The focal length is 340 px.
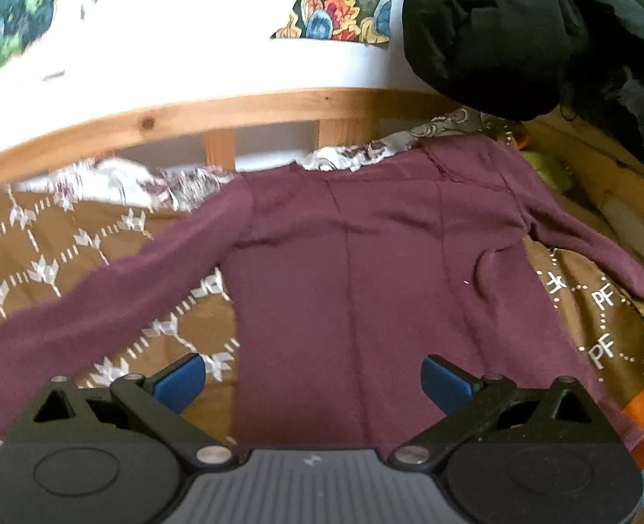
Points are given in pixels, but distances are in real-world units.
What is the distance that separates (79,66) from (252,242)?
16.80 inches

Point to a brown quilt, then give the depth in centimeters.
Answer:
(60, 268), 29.5 centimeters

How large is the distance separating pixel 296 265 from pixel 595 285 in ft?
1.164

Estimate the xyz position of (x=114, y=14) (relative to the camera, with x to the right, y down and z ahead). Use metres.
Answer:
(-0.319, -0.391, 0.344)

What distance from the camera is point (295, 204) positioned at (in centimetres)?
40.4

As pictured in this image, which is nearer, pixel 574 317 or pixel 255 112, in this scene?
pixel 574 317

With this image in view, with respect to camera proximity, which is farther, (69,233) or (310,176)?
(310,176)

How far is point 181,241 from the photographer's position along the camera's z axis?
13.43 inches

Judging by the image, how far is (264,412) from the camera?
246mm

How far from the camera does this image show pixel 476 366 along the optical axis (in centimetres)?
28.2

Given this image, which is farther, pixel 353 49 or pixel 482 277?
pixel 353 49

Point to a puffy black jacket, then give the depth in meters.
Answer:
(515,36), 0.266 meters

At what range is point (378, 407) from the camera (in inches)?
9.88

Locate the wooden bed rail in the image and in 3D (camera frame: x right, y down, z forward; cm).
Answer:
(219, 118), at (-15.3, -21.8, 46.2)

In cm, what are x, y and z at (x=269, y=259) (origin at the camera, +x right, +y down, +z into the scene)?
(-5.6, -0.3, 35.5)

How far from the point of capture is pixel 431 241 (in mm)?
387

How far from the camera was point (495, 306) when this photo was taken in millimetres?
319

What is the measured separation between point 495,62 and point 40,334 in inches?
21.66

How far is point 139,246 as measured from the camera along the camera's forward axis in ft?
1.179

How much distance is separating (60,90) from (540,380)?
749 millimetres

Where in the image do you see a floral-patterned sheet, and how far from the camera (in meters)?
(137, 182), 0.425 meters
